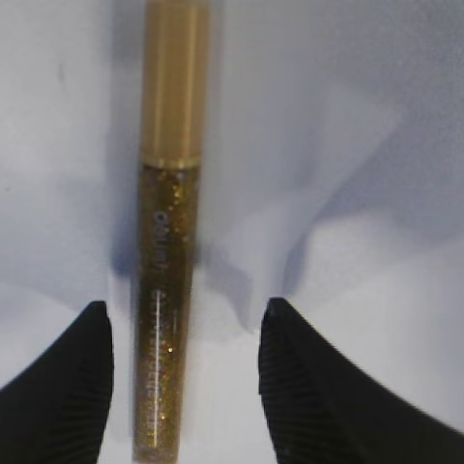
Would you say the gold glue located at (166, 242) is less than 0.01 metres from the gripper's fingertips? (yes/no)
Answer: no
